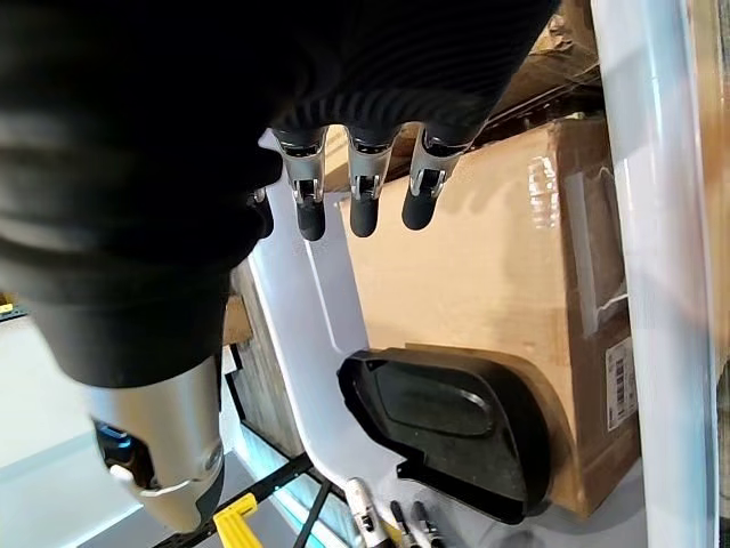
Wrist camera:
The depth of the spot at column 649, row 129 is 15.5 cm.
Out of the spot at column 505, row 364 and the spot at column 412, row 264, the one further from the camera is the spot at column 412, row 264.
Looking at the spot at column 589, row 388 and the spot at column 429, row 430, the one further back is the spot at column 429, row 430.
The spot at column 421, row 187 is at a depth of 15.3 cm.
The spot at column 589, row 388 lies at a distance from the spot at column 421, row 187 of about 25.7 cm.
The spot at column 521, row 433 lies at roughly 29.9 cm from the camera.
